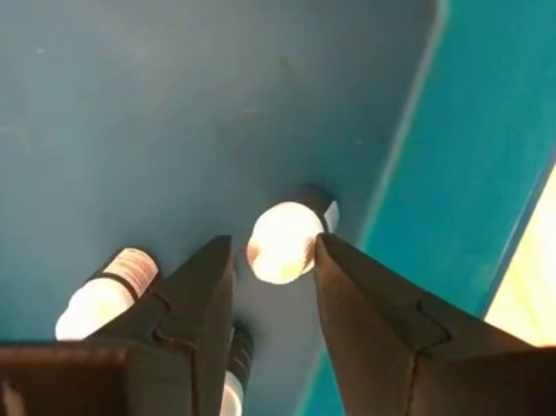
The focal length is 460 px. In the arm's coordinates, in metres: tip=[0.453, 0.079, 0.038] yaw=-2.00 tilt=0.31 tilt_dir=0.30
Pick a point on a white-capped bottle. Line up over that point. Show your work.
White-capped bottle: at (109, 293)
Going straight down, the gripper lands at: (277, 256)
Error right in the picture ≈ -0.047 m
Error up in the picture ≈ -0.014 m
Picture right, in the arm's axes = (cos(yaw), sin(yaw)) = (cos(-2.00), sin(-2.00)) = (-0.416, -0.909)
Picture up, in the arm's axes = (-sin(yaw), cos(yaw)) = (0.909, -0.416)
Move = error right × picture right + error up × picture up = -0.047 × (-0.416, -0.909) + (-0.014) × (0.909, -0.416) = (0.007, 0.049) m
Target = tip + move = (0.453, 0.079) + (0.007, 0.049) = (0.460, 0.128) m
Length of the move = √(0.007² + 0.049²) = 0.049 m
Lined up before the move (within 0.02 m)? 0.049 ≥ 0.02, so no
